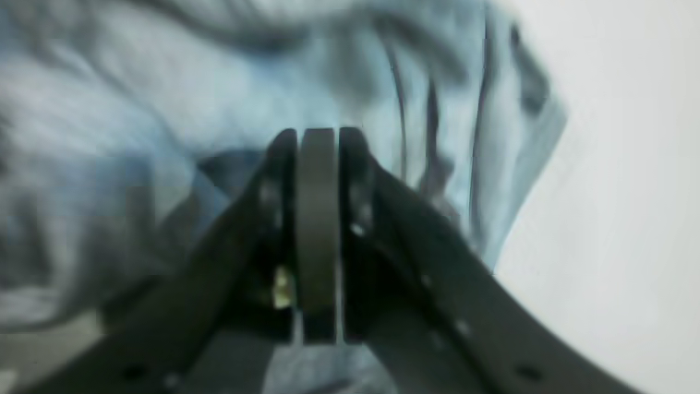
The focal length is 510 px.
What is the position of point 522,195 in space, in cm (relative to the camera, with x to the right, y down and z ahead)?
(7.3, -0.1, 21.3)

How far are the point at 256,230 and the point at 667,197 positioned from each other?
21.3 cm

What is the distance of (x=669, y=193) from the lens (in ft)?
0.74

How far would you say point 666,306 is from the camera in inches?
8.83

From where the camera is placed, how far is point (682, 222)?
0.23m

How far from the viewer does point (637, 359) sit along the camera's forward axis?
0.22 metres

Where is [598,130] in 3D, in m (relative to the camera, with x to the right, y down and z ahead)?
(0.110, -0.029, 0.220)

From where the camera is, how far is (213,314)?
0.219ft

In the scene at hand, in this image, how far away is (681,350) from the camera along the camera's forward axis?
0.741 feet

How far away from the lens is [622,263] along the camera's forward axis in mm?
221

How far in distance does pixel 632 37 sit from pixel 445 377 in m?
0.22

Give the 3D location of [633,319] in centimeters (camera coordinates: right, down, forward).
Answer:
(12.7, 5.5, 22.2)

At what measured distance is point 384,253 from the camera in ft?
0.26

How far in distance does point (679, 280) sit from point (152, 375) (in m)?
0.24

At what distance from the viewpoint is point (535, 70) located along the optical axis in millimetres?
215

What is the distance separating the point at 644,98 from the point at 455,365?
0.691ft

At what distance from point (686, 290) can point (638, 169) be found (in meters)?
0.06
